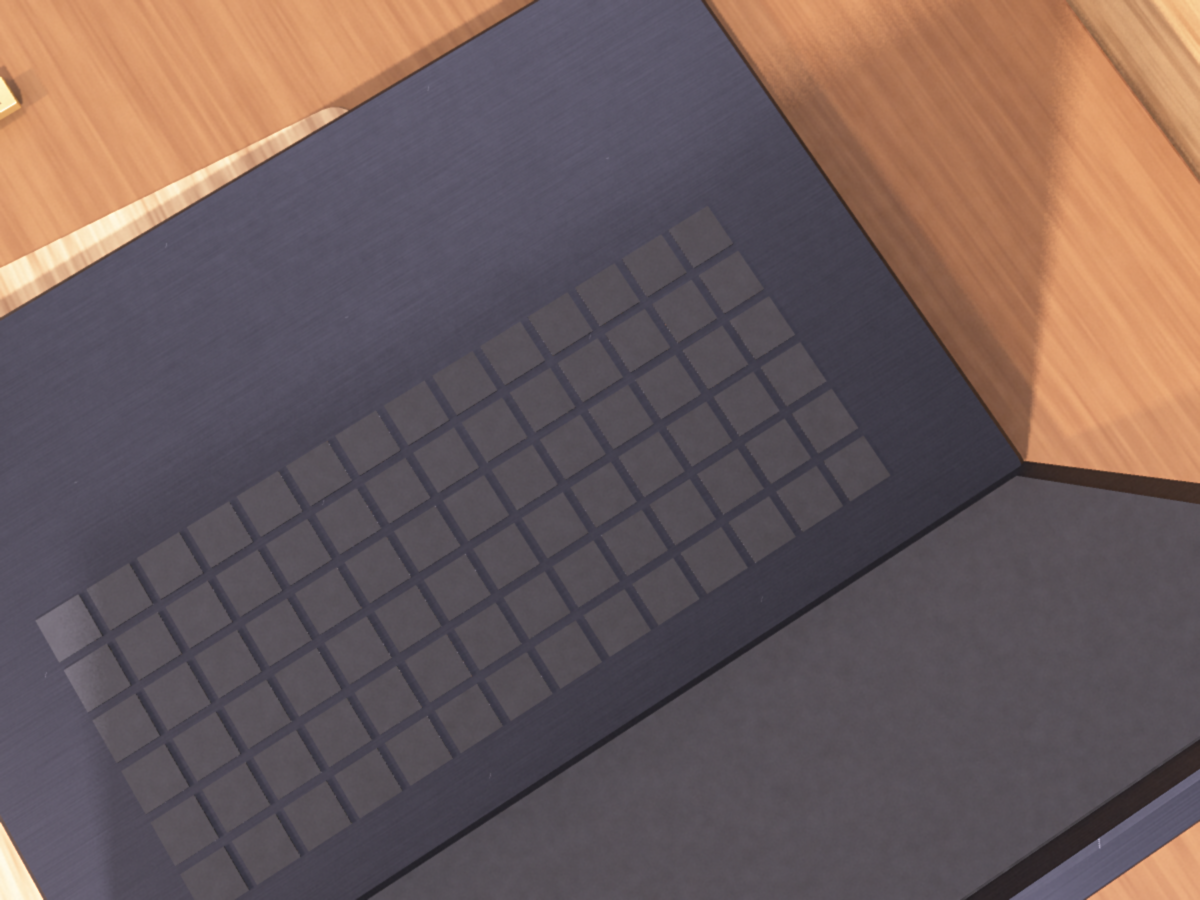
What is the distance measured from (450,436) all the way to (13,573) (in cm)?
15.0

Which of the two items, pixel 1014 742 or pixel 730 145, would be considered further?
pixel 730 145

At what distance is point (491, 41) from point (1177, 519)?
0.915 ft

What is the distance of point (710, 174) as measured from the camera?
46.4 cm

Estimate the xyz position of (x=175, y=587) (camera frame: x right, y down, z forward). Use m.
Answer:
(-0.139, 0.045, 0.441)

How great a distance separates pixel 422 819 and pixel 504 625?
0.219 feet

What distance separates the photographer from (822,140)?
0.480m

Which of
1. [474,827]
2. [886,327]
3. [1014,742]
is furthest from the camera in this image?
[886,327]

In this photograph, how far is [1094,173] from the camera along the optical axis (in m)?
0.478

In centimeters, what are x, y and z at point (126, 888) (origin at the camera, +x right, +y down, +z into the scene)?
(-15.1, 14.0, 42.7)

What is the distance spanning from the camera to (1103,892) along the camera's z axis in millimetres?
440

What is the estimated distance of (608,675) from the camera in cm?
43.8

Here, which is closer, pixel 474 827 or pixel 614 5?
pixel 474 827

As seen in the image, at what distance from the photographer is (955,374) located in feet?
1.488

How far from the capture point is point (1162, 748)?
245 millimetres

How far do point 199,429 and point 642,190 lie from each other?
0.560 ft

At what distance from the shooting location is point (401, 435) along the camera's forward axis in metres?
0.450

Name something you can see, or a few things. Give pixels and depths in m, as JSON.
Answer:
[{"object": "laptop", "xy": [562, 529], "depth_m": 0.444}]
